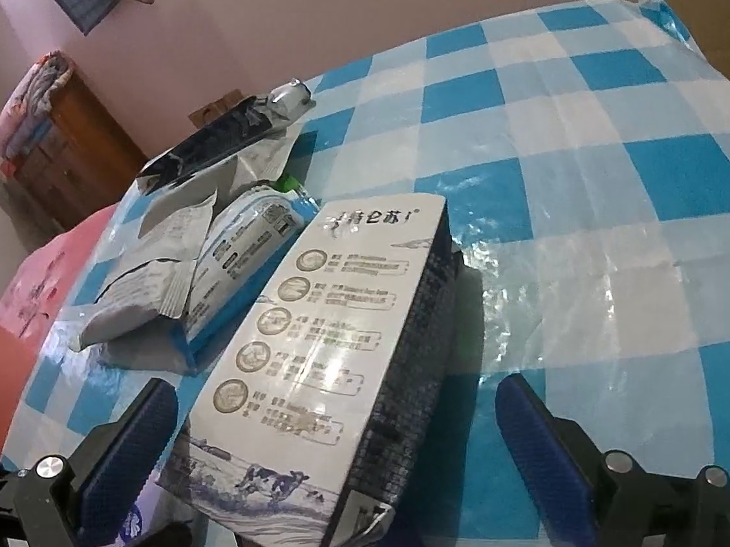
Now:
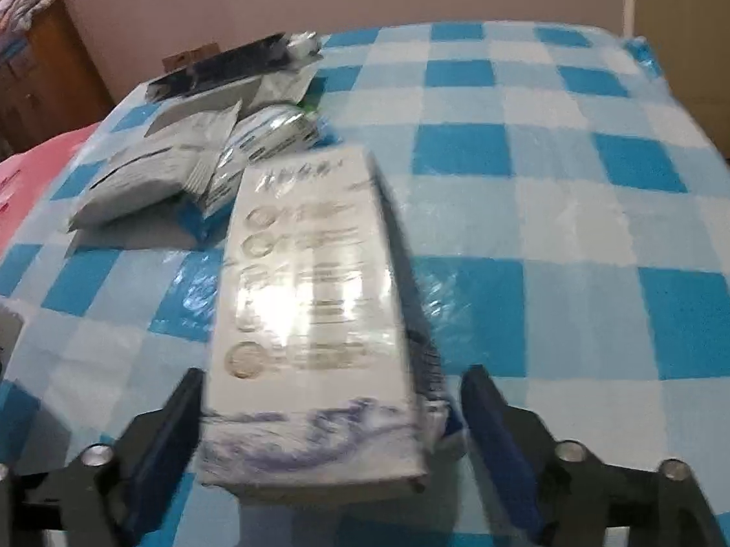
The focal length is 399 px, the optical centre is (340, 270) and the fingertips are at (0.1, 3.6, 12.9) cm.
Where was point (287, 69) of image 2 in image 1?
[271, 134]
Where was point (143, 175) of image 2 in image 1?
[126, 298]
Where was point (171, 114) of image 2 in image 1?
[157, 212]
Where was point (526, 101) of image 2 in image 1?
[541, 115]
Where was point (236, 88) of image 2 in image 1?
[215, 172]
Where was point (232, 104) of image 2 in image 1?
[210, 194]
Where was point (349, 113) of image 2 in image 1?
[339, 177]
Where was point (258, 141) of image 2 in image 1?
[229, 246]
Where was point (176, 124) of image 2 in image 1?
[159, 227]
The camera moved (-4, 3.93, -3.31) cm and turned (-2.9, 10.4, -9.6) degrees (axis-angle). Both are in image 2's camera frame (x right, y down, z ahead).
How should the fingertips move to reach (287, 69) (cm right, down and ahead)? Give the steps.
In image 1: (271, 134)
Lens distortion: large, but it mostly cancels out here
Without the rotation = (271, 134) rotated by (2.9, -10.4, 9.6) degrees = (219, 88)
Shift in x = 219 − 287 = -68 px
Pixels from centre = 219 − 340 = -121 px
Depth = (focal length × move right − pixels from centre × move ahead) / shift = (399 × (-4) − (-121) × (-3.31)) / (-68) = (-1596 − 400.51) / (-68) = -1996.51 / (-68) = 29.4 cm
Right of the camera ≈ -4.3 cm
Down from the camera ≈ -16.4 cm
Offset = (right, down, depth) − fingertips = (-4.3, -16.4, 29.4) − (0.1, 3.6, 12.9) = (-4.4, -20.0, 16.5) cm
Would closing now pinch that exact spot? no
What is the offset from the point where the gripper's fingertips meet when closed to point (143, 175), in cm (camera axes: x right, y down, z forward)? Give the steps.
In image 1: (126, 298)
Lens distortion: large, but it mostly cancels out here
Without the rotation = (126, 298) rotated by (2.9, -10.4, 9.6) degrees = (22, 233)
Shift in x = 22 − 143 = -121 px
Pixels from centre = 22 − 340 = -318 px
Depth = (focal length × move right − pixels from centre × move ahead) / shift = (399 × (-4) − (-318) × (-3.31)) / (-121) = (-1596 − 1052.58) / (-121) = -2648.58 / (-121) = 21.9 cm
Right of the camera ≈ -12.1 cm
Down from the camera ≈ -5.8 cm
Offset = (right, down, depth) − fingertips = (-12.1, -5.8, 21.9) − (0.1, 3.6, 12.9) = (-12.2, -9.4, 9.0) cm
Would closing now pinch that exact spot? no
